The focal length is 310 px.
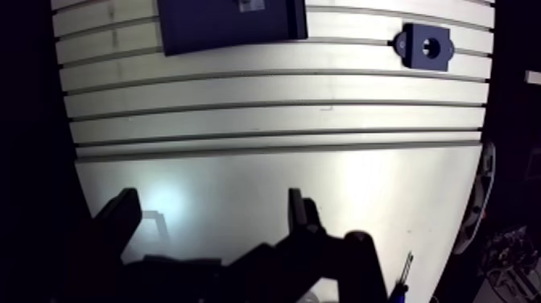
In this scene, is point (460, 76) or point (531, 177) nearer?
point (460, 76)

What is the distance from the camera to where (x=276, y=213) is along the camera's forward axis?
1.828ft

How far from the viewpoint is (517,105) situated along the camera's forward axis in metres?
1.497

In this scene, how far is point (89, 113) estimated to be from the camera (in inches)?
18.57

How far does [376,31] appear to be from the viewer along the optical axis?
0.436 m

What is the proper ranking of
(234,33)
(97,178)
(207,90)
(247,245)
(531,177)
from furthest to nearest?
(531,177) → (247,245) → (97,178) → (207,90) → (234,33)

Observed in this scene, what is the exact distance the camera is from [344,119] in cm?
49.6

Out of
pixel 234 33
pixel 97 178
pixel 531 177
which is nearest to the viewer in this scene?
pixel 234 33

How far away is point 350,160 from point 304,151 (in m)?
0.084

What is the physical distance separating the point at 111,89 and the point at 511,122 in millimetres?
2161

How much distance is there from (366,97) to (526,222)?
8.381 ft

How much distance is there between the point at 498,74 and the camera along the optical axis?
4.645ft

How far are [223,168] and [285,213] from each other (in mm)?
141

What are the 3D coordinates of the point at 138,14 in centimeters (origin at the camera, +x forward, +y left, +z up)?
(41.1, 20.1, 22.5)

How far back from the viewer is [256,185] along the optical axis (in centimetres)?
52.8

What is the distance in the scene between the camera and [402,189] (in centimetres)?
54.8

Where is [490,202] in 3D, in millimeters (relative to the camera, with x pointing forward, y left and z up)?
(1785, -1612, -309)

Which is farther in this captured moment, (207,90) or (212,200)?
(212,200)

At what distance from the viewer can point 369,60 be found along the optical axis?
1.495ft

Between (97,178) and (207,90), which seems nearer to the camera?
(207,90)

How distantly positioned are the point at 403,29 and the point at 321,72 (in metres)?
0.159

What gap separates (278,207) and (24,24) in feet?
1.760

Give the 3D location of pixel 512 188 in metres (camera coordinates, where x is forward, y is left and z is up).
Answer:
(1.755, -1.824, -0.210)
